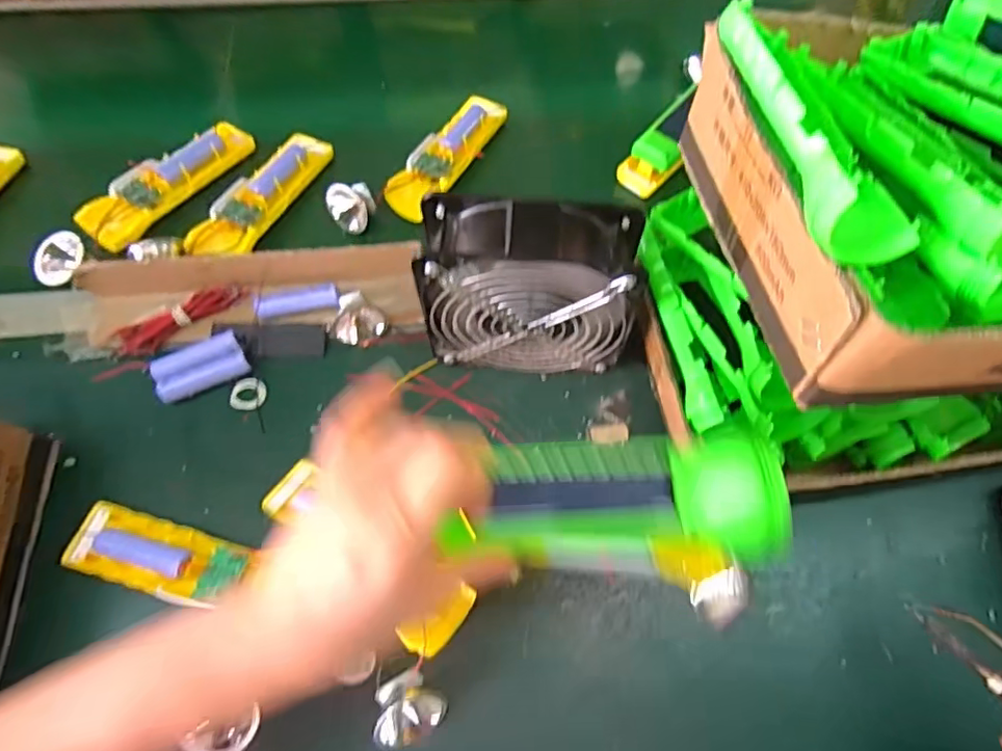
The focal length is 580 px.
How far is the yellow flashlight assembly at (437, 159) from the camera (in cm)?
57.3
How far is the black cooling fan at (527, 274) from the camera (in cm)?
43.0
